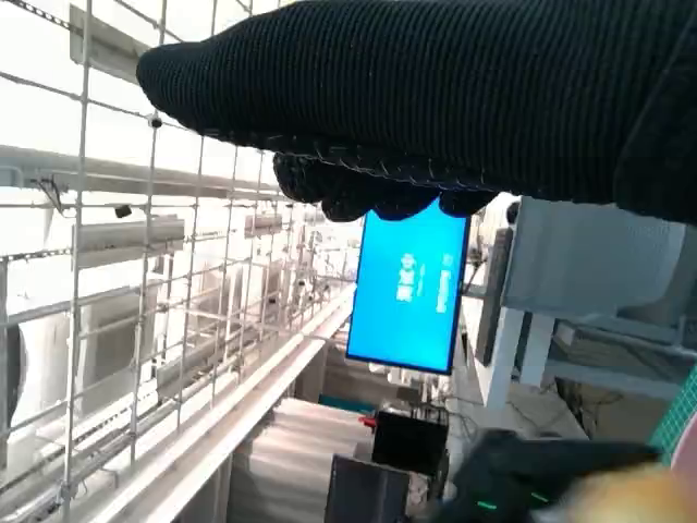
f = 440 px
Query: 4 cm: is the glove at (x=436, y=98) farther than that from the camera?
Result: Yes.
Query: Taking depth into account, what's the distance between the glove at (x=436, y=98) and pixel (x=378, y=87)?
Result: Between the glove at (x=436, y=98) and pixel (x=378, y=87), the distance is 0.8 cm.
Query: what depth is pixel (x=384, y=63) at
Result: In camera coordinates, pixel (x=384, y=63) has a depth of 6.1 cm.
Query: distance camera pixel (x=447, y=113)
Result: The range from the camera to pixel (x=447, y=113) is 6.0 cm.
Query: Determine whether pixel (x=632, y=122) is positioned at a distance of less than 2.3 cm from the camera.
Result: No.
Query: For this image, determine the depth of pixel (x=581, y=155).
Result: Along the camera's viewing axis, pixel (x=581, y=155) is 5.6 cm out.
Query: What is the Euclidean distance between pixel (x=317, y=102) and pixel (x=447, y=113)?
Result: The straight-line distance between pixel (x=317, y=102) and pixel (x=447, y=113) is 1.9 cm.
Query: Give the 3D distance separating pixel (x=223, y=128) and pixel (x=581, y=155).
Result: The Euclidean distance from pixel (x=223, y=128) to pixel (x=581, y=155) measures 5.4 cm.
